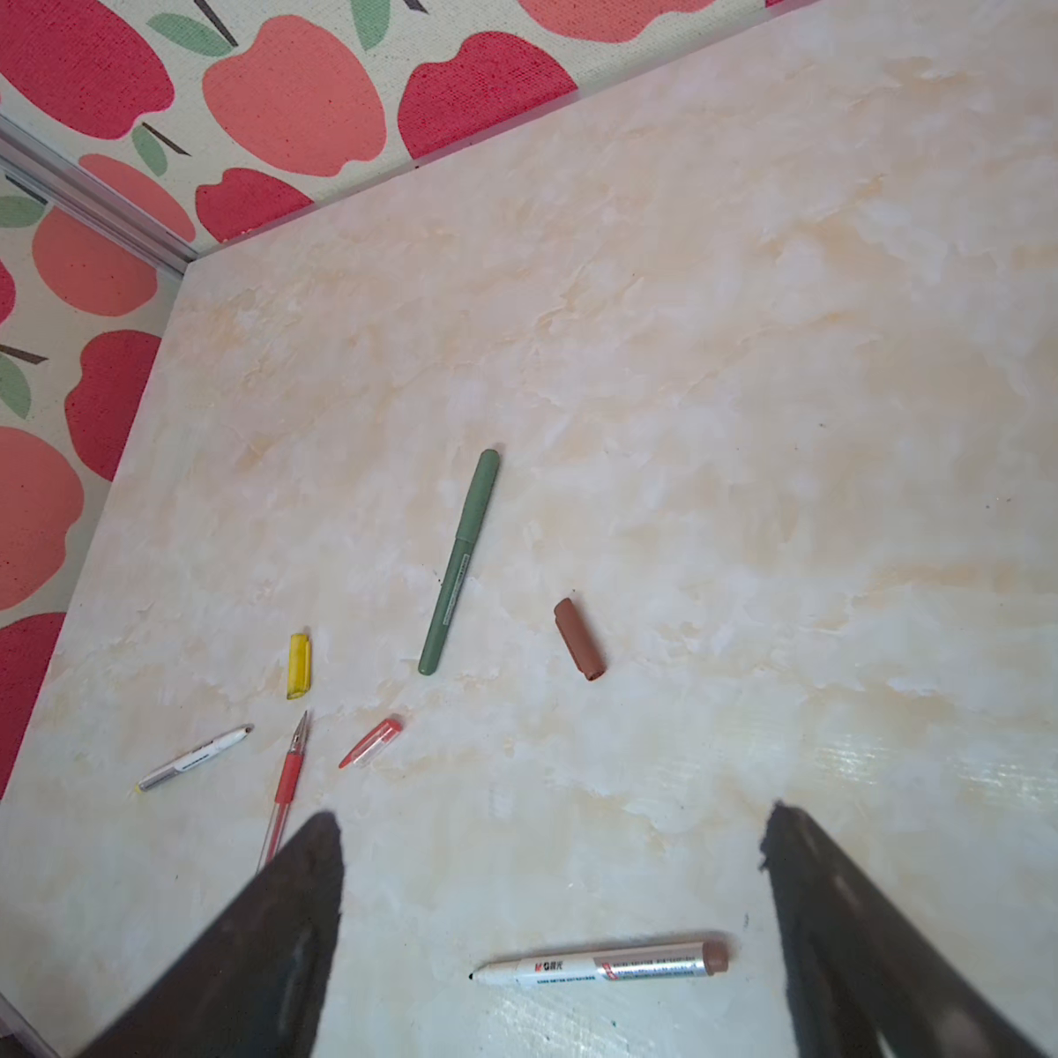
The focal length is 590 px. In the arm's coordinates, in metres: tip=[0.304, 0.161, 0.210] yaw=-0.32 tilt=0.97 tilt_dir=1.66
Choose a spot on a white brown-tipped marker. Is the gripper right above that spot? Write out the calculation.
White brown-tipped marker: pixel (600, 968)
Going straight down, the gripper lands at: (778, 805)
Offset right in the image ≈ -0.083 m
Offset up in the image ≈ -0.063 m
Image right, in the arm's axes = (cos(yaw), sin(yaw)) = (cos(-0.32), sin(-0.32)) = (0.949, -0.315)
Image up, in the arm's axes = (-sin(yaw), cos(yaw)) = (0.315, 0.949)
Move = offset right · image right + offset up · image up = -0.083 · (0.949, -0.315) + (-0.063) · (0.315, 0.949) = (-0.099, -0.034) m
Target = tip + move = (0.304, 0.161) + (-0.099, -0.034) = (0.205, 0.127) m
Distance to move = √((-0.099)² + (-0.034)²) = 0.105 m
Lined up (within 0.02 m)? 0.105 ≥ 0.02, so no
